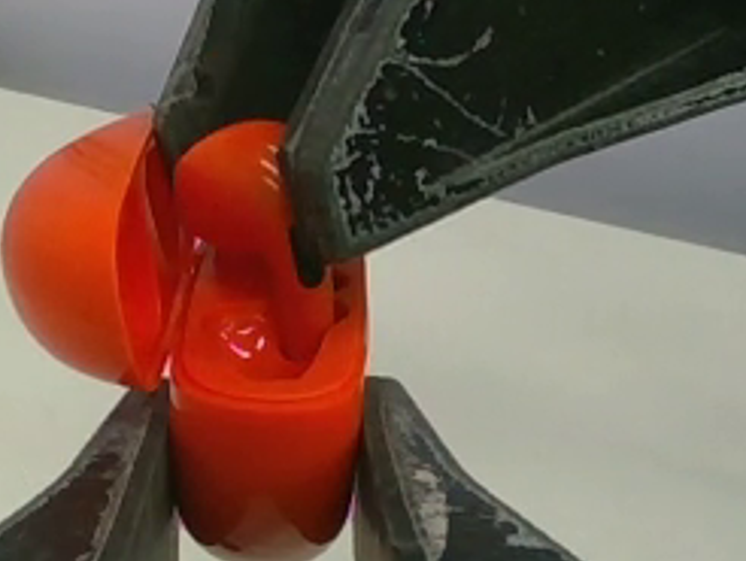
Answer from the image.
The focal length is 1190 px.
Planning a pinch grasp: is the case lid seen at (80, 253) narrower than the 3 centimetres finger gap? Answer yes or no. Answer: Yes.
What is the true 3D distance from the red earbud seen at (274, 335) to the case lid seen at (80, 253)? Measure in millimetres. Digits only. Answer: 21
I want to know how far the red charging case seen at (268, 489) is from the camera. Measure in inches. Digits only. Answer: 4.6
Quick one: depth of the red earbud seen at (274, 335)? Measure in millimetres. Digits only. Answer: 121
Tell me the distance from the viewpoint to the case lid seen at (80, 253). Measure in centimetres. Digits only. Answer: 11.7
